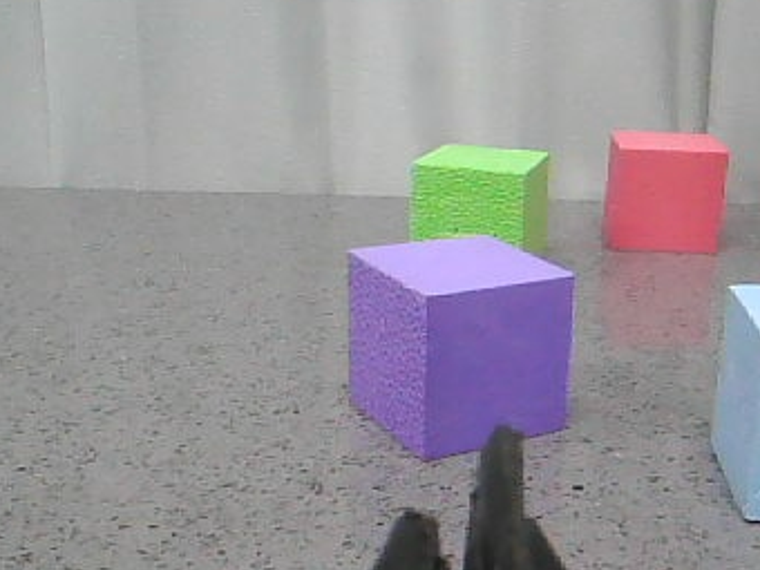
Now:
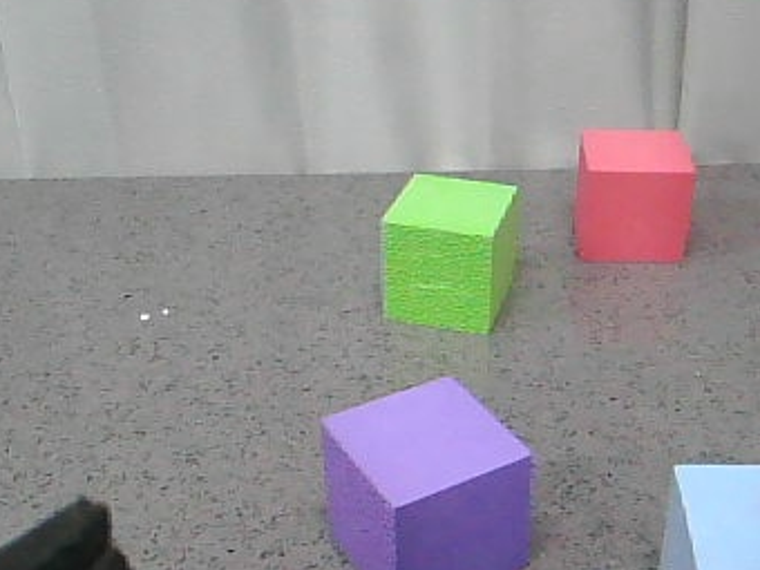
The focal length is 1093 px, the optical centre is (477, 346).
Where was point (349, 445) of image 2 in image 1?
[378, 261]
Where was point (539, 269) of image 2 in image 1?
[569, 252]
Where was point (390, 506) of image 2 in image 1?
[421, 298]
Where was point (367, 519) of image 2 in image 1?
[394, 333]
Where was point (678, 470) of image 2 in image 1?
[734, 287]
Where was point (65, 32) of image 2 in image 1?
[109, 37]
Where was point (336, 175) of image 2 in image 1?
[363, 196]
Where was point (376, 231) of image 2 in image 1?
[403, 227]
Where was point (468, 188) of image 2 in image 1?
[500, 152]
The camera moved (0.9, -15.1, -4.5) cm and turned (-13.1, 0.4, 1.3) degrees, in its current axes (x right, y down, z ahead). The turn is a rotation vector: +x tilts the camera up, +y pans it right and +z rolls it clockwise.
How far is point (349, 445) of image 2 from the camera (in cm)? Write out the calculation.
In image 1: (378, 261)
Lens distortion: small
With the camera's turn undone = (378, 261) rotated by (13.1, -0.4, -1.3) degrees = (361, 3)
Parallax in y = 3 − 445 = -442 px
Pixels from centre = 3 − 346 = -343 px
Depth = (focal length × move down − pixels from centre × move ahead) / parallax = (1093 × (-15.1) − (-343) × (-4.5)) / (-442) = (-16504.3 − 1543.5) / (-442) = -18047.8 / (-442) = 40.8 cm
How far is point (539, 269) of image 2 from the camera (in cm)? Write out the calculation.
In image 1: (569, 252)
Lens distortion: small
With the camera's turn undone = (569, 252) rotated by (13.1, -0.4, -1.3) degrees = (560, -11)
Parallax in y = -11 − 269 = -280 px
Pixels from centre = -11 − 346 = -357 px
Depth = (focal length × move down − pixels from centre × move ahead) / parallax = (1093 × (-15.1) − (-357) × (-4.5)) / (-280) = (-16504.3 − 1606.5) / (-280) = -18110.8 / (-280) = 64.7 cm
